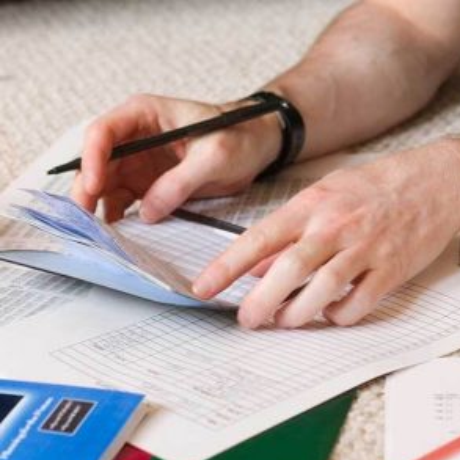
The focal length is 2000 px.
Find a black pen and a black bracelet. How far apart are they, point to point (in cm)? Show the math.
Black pen: pixel (181, 132), depth ~ 111.1 cm
Black bracelet: pixel (286, 131), depth ~ 118.9 cm
Difference across the image ~ 5.5 cm
Depth difference = 118.9 - 111.1 = 7.8 cm
Straight-line distance = sqrt(difference across the image**2 + depth difference**2) = sqrt(5.5**2 + 7.8**2) = 9.5 cm
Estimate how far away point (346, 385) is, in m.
0.953
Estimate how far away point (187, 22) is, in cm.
155.3
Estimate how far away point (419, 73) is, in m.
1.306
